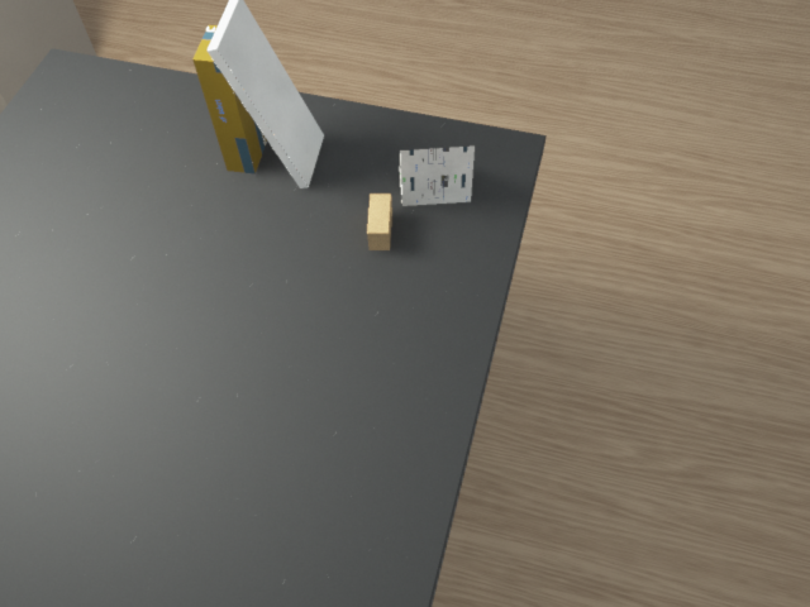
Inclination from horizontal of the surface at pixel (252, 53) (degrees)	71
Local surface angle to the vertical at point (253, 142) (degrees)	1
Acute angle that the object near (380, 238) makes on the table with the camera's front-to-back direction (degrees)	4
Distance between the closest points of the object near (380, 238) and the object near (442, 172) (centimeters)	1.6
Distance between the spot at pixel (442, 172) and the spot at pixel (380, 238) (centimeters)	10.9
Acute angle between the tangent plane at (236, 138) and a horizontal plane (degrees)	90
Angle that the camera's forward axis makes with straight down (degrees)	33
